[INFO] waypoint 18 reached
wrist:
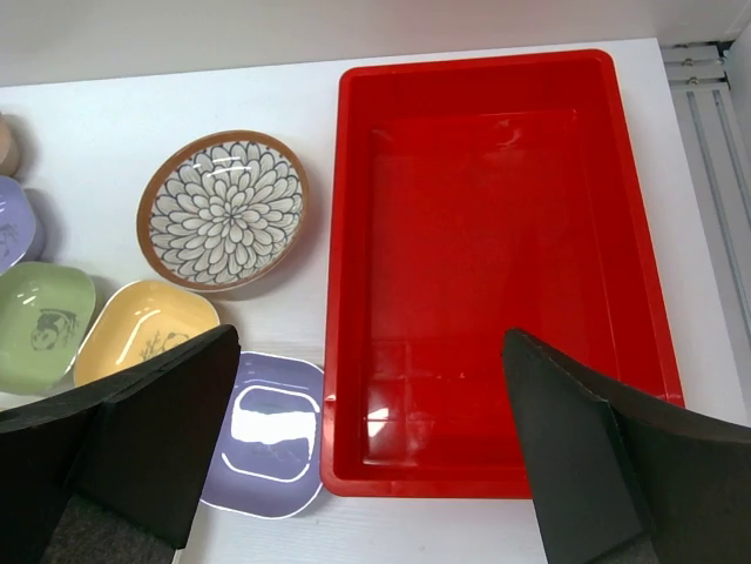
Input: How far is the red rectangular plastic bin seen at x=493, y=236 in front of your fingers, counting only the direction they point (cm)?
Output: 27.9 centimeters.
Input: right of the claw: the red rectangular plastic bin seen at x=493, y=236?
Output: Yes.
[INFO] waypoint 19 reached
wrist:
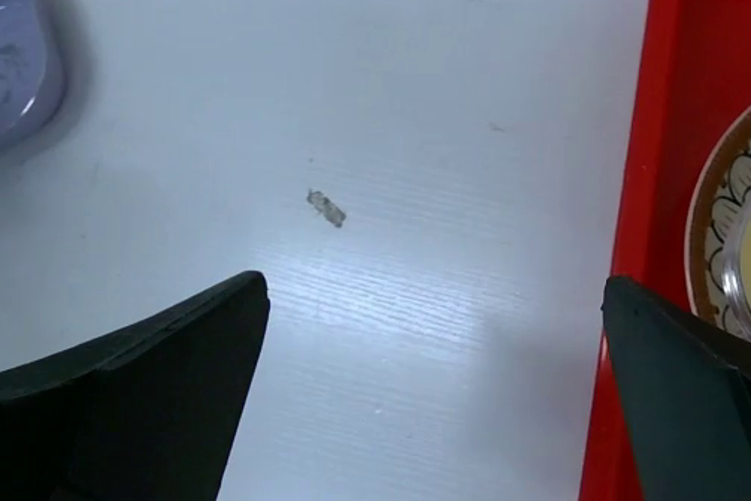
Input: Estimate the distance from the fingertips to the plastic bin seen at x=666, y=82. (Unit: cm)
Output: 16.3 centimeters.
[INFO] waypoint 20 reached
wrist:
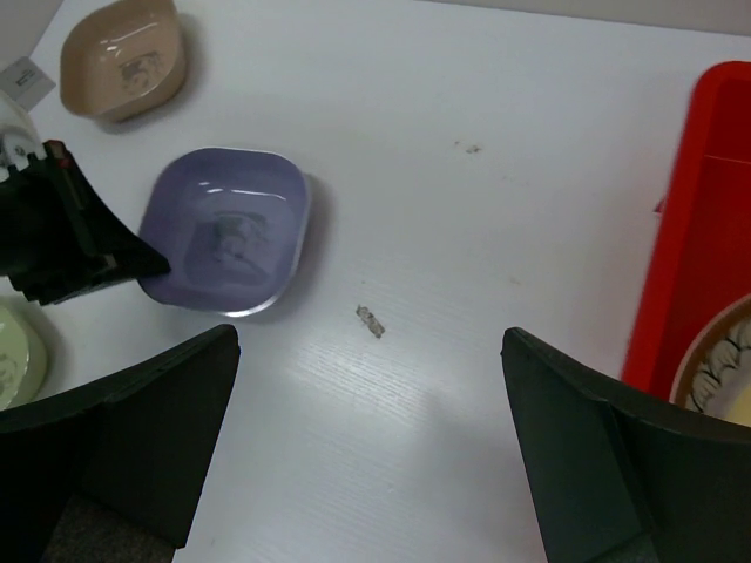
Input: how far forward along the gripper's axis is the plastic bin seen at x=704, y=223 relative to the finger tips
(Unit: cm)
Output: 15.8 centimeters.
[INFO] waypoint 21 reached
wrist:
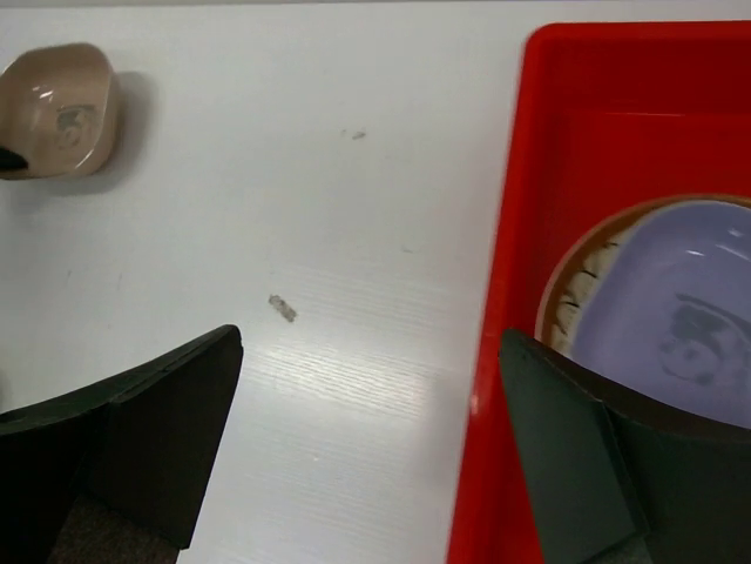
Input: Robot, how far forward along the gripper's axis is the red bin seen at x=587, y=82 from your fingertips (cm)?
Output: 24.5 centimeters.
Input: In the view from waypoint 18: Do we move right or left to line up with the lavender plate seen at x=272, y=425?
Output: Left.
